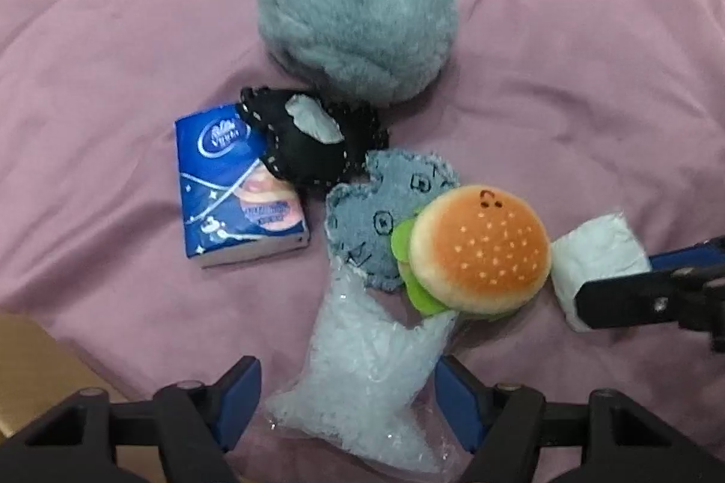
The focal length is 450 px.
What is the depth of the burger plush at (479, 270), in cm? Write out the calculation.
Physical size: about 4.9 cm
Edges: (450, 191), (496, 316)
Size in the image = sqrt((496 - 450)^2 + (316 - 191)^2) = 133 px
Distance from the camera = focal length * physical size / size in the image = 450 * 4.9 / 133 = 16.6 cm
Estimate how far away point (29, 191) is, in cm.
21.2
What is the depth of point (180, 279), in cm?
20.0
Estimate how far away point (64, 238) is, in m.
0.200
